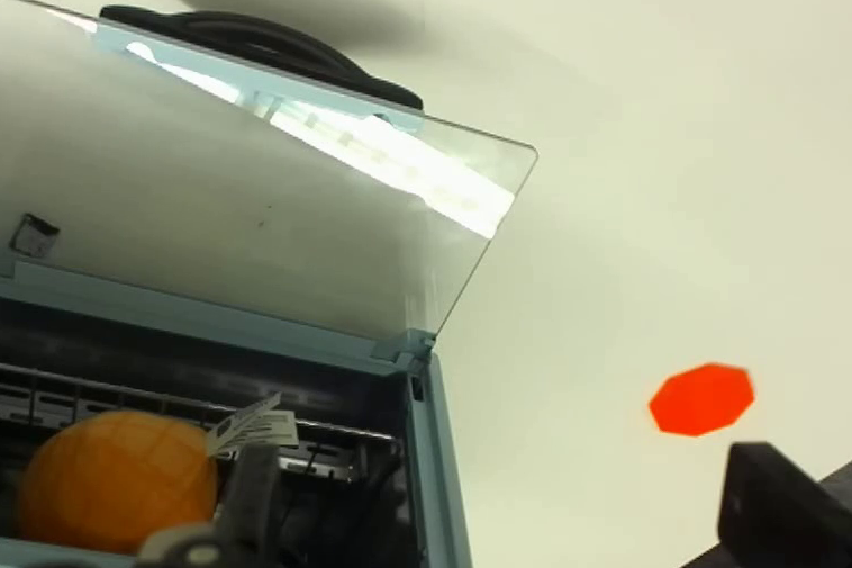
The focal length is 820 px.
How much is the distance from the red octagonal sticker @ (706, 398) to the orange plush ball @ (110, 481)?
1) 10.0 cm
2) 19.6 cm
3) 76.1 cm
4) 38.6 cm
4

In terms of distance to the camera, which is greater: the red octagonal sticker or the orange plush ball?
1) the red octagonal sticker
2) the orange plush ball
1

